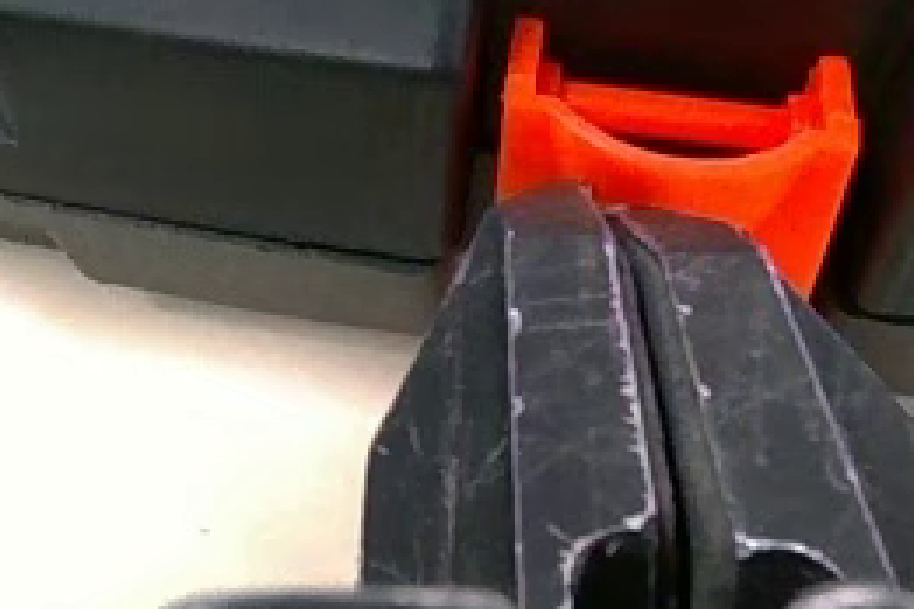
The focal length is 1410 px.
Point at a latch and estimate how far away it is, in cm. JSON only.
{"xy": [667, 131], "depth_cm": 10.0}
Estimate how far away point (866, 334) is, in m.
0.116
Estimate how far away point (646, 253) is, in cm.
8.7
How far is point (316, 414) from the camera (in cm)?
14.3
